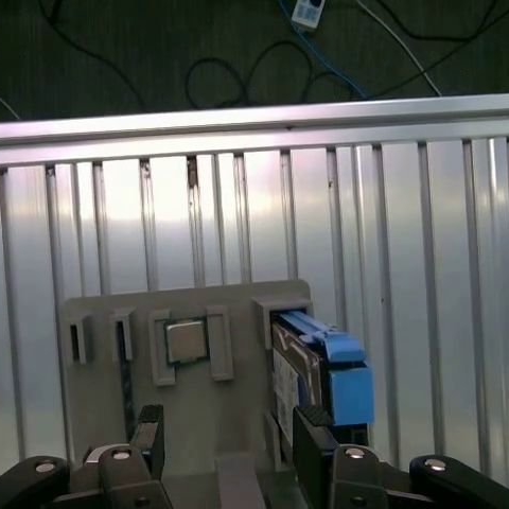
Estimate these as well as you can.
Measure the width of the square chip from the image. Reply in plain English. roughly 31 mm
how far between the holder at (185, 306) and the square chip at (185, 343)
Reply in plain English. I get 29 mm.
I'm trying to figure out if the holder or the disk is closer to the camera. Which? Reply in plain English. The disk.
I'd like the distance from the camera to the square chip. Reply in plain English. That's 339 mm.
